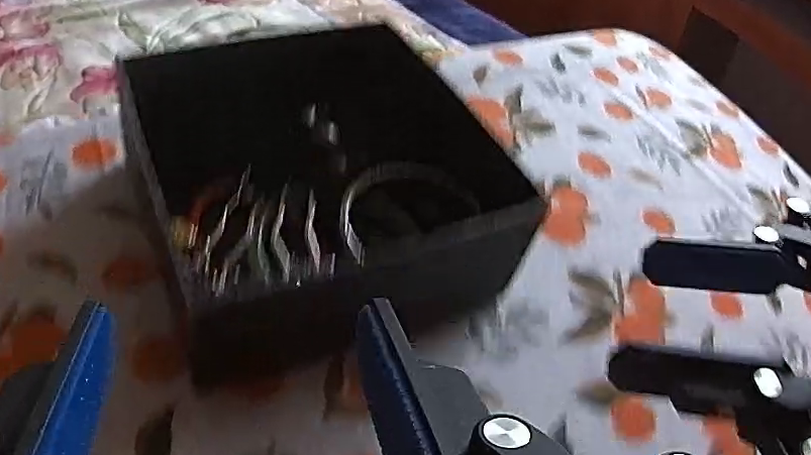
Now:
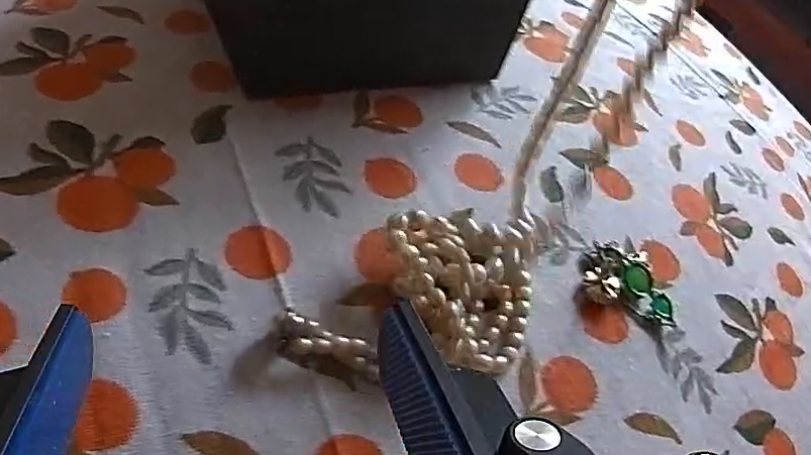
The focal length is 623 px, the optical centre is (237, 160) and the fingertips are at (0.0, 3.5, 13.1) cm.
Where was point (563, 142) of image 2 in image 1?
[577, 376]
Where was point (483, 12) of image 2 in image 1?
[481, 255]
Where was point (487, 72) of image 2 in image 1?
[489, 298]
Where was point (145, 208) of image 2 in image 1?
out of view
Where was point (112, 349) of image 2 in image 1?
out of view
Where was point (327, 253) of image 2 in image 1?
out of view
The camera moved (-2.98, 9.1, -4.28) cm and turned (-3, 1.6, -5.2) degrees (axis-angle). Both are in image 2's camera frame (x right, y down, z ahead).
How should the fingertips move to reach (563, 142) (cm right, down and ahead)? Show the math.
Same point in image 1: (577, 376)
Lens distortion: too large to triangulate
Estimated depth ≈ 25.2 cm
Right of the camera ≈ 14.6 cm
Down from the camera ≈ -0.8 cm
Offset = (right, down, depth) − fingertips = (14.6, -0.8, 25.2) − (0.0, 3.5, 13.1) = (14.6, -4.3, 12.1) cm
If I closed now, would that point be between the fingertips? no
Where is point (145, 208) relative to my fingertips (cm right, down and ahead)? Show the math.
Same point in image 1: out of view, so can't triangulate
Estimated depth ≈ 20.1 cm
Right of the camera = (x − centre x) × depth / focal length = (145 − 237) × 20.1 / 623 = -3.0 cm
Down from the camera = (y − centre y) × depth / focal length = (208 − 160) × 20.1 / 623 = 1.5 cm
Offset = (right, down, depth) − fingertips = (-3.0, 1.5, 20.1) − (0.0, 3.5, 13.1) = (-3.0, -2.0, 7.0) cm
If I closed now, would that point be between the fingertips? no
